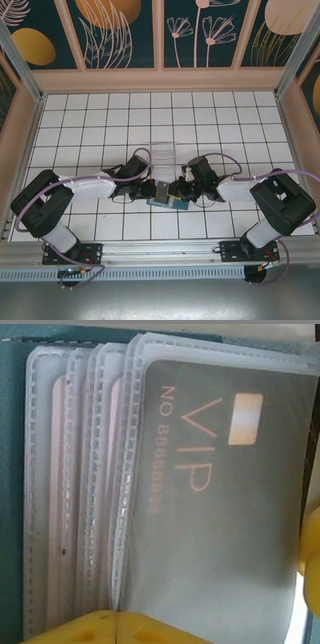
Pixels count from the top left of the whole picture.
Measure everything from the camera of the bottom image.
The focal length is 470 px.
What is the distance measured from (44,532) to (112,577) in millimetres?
16

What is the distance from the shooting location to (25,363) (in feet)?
0.254

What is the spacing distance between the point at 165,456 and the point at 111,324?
2.8 cm

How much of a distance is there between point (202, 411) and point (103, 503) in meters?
0.028

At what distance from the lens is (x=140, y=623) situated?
0.278 feet

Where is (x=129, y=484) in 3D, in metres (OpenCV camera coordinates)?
(-0.006, 0.000, 0.089)

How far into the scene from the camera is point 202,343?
0.091 metres

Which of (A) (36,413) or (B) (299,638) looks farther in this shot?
(B) (299,638)

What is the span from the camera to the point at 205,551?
105mm

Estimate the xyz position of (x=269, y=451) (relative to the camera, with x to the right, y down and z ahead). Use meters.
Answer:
(0.025, -0.008, 0.110)

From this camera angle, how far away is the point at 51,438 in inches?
3.22

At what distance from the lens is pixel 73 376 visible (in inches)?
3.16

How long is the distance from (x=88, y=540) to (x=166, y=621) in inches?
1.09

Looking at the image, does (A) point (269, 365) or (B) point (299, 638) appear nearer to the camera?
(A) point (269, 365)

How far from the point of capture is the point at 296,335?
124 mm

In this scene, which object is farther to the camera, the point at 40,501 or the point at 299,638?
the point at 299,638

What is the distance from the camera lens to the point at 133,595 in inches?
3.75
